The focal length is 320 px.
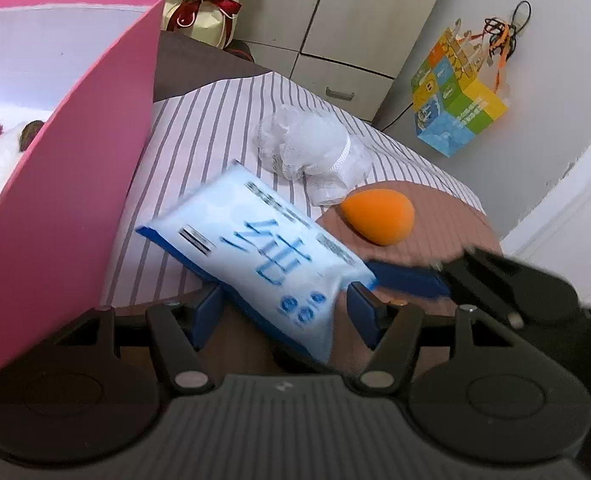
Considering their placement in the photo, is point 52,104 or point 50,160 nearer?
point 50,160

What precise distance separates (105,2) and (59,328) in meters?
0.189

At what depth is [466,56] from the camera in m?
0.504

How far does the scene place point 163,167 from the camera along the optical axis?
20.0 cm

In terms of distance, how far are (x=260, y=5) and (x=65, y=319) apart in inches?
33.21

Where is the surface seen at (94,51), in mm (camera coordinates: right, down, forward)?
(-137, -126, 156)

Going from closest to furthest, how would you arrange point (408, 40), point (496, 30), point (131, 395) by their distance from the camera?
point (131, 395)
point (496, 30)
point (408, 40)

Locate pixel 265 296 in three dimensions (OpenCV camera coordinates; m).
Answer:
(-0.015, 0.028, 0.155)

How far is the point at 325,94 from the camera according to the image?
931 mm

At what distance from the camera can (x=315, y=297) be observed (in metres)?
0.162

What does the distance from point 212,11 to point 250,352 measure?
61.7cm

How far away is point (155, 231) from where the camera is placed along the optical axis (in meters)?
0.152

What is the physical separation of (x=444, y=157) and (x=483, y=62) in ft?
0.867

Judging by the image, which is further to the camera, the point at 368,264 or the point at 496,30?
the point at 496,30

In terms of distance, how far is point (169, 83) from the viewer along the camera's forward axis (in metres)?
0.257

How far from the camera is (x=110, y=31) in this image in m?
0.146

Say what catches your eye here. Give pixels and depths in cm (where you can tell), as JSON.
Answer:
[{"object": "round brown table", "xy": [449, 224], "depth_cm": 28.4}, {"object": "striped cloth", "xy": [215, 122], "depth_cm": 23.9}, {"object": "colourful paper bag", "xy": [457, 92], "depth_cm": 51.5}, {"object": "white mesh pouf", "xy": [313, 152]}, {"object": "pink box", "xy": [67, 207], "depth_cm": 8.3}, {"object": "orange egg-shaped sponge", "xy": [381, 217], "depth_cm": 21.0}]

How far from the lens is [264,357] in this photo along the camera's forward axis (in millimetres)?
157
